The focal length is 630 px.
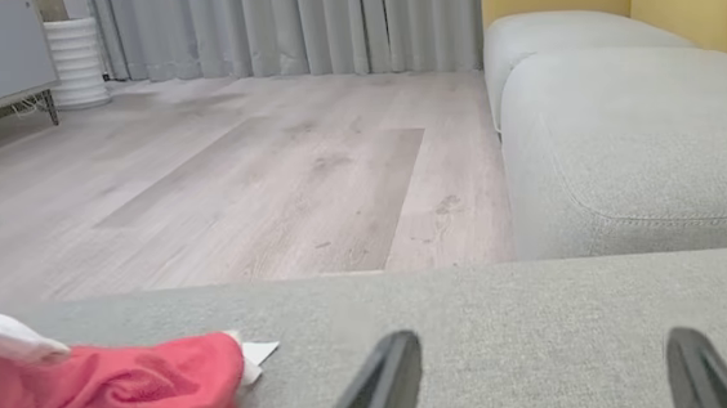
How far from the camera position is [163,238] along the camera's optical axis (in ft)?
5.191

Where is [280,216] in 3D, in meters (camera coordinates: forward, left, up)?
(1.649, 0.192, -0.036)

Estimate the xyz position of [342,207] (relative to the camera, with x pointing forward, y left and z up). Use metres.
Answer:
(1.659, 0.047, -0.012)

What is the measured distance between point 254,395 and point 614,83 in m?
0.894

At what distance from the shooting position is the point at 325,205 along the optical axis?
5.550ft

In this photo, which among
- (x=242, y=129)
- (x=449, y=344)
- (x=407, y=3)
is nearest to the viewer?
(x=449, y=344)

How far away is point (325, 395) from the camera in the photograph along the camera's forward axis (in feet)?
0.910

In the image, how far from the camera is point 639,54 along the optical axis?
4.126 ft

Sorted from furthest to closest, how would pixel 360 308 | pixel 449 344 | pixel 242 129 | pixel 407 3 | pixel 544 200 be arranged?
pixel 407 3
pixel 242 129
pixel 544 200
pixel 360 308
pixel 449 344

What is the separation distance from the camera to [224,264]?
55.51 inches

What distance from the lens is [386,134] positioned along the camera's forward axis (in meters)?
2.322

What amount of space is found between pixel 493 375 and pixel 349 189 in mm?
1532

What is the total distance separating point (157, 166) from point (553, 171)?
169.1 centimetres

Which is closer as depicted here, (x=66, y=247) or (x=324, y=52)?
(x=66, y=247)

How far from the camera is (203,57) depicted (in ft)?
12.572

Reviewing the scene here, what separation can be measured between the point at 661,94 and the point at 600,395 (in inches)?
29.31

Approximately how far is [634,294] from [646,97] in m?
0.624

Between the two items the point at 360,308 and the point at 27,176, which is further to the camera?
the point at 27,176

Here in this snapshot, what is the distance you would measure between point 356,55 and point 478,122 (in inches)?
57.35

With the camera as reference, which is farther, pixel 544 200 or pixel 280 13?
pixel 280 13

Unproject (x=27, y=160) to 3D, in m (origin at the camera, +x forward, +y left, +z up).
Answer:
(2.418, 1.059, 0.125)

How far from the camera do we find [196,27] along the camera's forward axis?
378.5 cm

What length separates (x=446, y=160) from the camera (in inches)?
77.83
